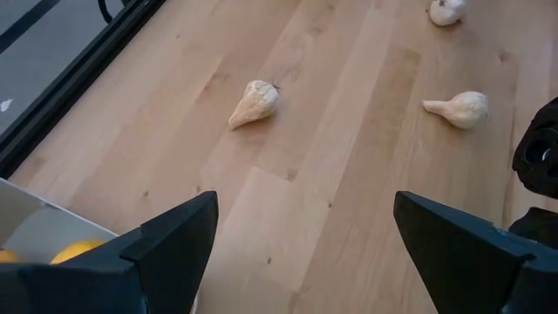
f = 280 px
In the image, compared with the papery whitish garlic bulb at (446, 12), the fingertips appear lower.
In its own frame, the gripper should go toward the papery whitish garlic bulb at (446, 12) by 227 mm to the right and 117 mm up.
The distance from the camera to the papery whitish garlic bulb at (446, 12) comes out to 403 mm.
